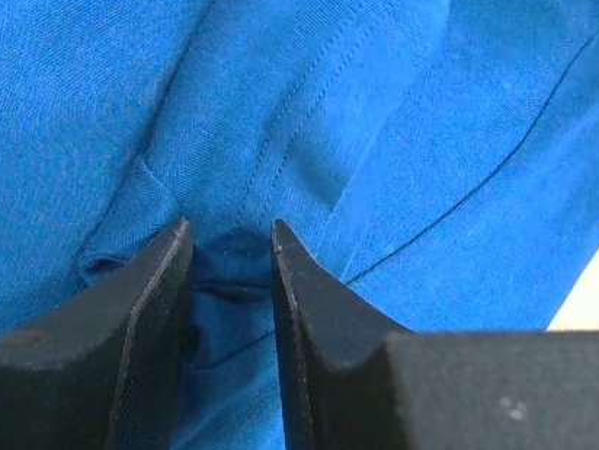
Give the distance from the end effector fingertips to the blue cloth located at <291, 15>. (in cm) 5.7 cm
